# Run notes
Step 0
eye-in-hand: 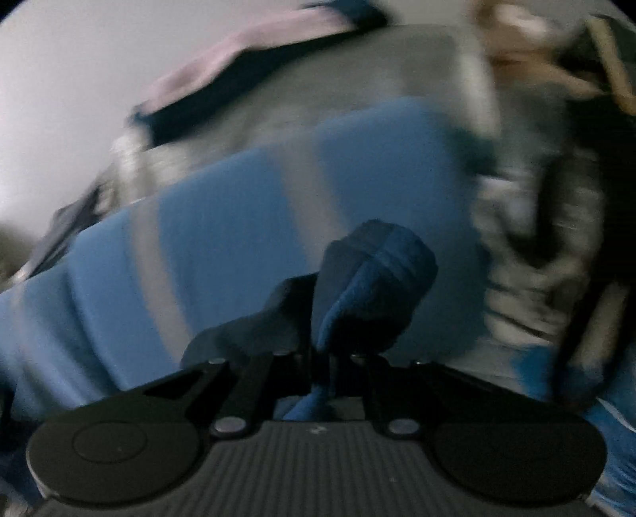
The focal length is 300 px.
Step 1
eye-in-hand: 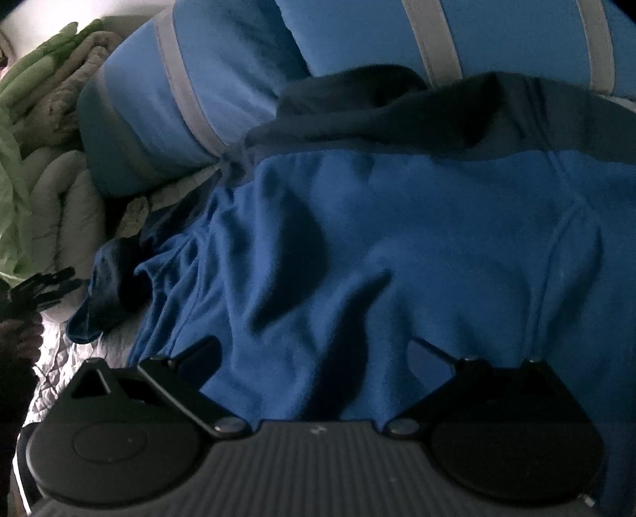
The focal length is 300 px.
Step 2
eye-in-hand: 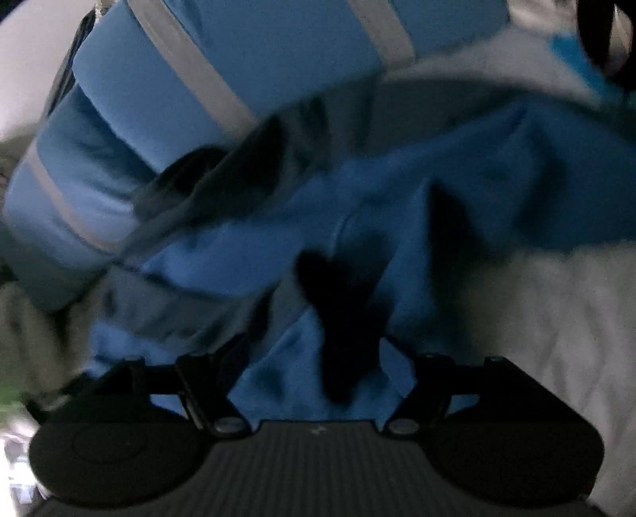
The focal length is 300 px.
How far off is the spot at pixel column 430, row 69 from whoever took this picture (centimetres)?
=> 25.8cm
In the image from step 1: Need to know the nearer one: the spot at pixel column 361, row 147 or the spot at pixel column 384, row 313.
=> The spot at pixel column 384, row 313
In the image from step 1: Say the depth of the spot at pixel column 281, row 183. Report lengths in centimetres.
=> 26.5cm
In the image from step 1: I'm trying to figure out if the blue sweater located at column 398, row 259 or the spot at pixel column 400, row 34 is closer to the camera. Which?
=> The blue sweater located at column 398, row 259
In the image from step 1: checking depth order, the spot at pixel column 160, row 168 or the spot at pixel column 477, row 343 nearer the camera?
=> The spot at pixel column 477, row 343
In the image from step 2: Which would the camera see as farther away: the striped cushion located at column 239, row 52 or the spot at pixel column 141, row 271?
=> The spot at pixel column 141, row 271
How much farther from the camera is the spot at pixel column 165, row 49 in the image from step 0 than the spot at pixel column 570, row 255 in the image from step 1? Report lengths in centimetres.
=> 20.0cm
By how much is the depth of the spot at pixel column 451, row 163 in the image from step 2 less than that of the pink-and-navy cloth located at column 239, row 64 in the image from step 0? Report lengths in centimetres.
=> 13.7cm
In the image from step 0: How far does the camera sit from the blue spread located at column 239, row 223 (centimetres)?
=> 28.7cm
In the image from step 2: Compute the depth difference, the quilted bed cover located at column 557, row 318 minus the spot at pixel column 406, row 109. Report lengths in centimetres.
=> -7.9cm
